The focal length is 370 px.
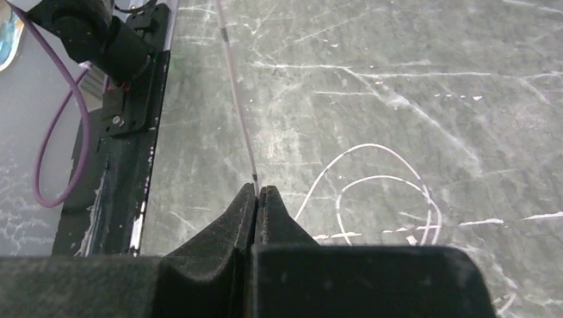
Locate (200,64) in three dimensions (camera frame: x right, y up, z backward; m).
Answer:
(-0.098, 0.115, -0.445)

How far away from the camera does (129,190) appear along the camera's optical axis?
406mm

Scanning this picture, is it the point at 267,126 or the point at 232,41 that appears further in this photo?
the point at 232,41

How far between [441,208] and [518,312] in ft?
0.26

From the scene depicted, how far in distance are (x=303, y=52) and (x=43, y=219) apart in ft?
1.17

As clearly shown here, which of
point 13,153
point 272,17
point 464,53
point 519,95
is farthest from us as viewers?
point 13,153

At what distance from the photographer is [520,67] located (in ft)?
0.98

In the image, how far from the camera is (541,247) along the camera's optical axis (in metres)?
0.25

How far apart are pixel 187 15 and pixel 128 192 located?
24.9 cm

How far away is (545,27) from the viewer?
11.97 inches

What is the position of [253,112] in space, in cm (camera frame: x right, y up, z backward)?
(-2.9, 4.9, -38.4)

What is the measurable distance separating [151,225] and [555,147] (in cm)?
35.5

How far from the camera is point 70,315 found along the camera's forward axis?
3.1cm

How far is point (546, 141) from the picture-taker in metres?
0.27

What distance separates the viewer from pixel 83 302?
0.102 feet

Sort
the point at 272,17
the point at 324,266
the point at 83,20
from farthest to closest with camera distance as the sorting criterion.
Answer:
1. the point at 272,17
2. the point at 83,20
3. the point at 324,266

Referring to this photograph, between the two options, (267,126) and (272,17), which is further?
(272,17)

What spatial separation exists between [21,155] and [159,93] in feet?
0.75

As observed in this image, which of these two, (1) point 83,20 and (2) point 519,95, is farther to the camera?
(1) point 83,20

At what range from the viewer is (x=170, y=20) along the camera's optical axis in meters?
0.50

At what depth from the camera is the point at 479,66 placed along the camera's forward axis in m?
0.31

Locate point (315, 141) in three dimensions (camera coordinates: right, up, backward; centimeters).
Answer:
(3.1, 1.6, -34.4)

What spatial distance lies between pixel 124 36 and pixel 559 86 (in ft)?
1.40
